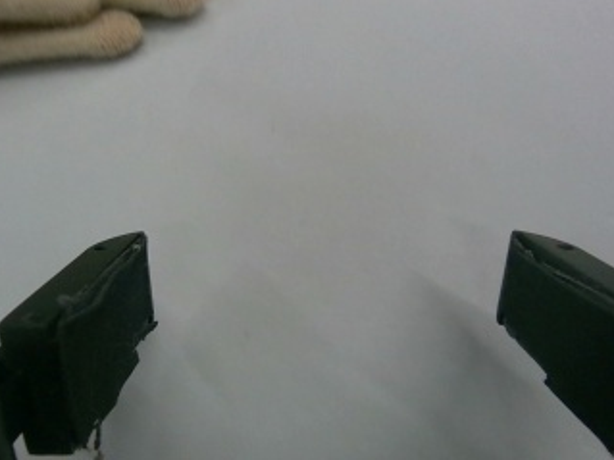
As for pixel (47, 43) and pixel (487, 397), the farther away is pixel (47, 43).
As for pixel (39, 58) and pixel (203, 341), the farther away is pixel (39, 58).
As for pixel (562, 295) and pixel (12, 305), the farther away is pixel (12, 305).
